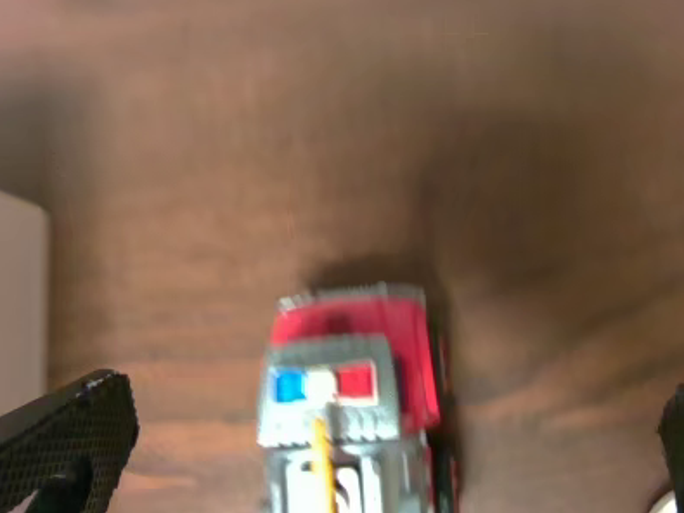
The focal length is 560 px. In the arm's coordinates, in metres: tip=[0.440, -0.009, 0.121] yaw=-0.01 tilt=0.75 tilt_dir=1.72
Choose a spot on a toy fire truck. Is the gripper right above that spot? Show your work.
Toy fire truck: pixel (354, 390)
Spot straight below the gripper: (436, 409)
Gap right in the picture ≈ -0.021 m
Gap up in the picture ≈ 0.006 m
Picture right, in the arm's axes = (cos(yaw), sin(yaw)) = (cos(-0.01), sin(-0.01)) = (1.000, -0.010)
Picture up, in the arm's axes = (-sin(yaw), cos(yaw)) = (0.010, 1.000)
Move = gap right × picture right + gap up × picture up = -0.021 × (1.000, -0.010) + 0.006 × (0.010, 1.000) = (-0.021, 0.006) m
New position = tip + move = (0.440, -0.009) + (-0.021, 0.006) = (0.419, -0.003) m
Distance to move = √((-0.021)² + 0.006²) = 0.022 m
Lined up (within 0.02 m)? 0.022 ≥ 0.02, so no
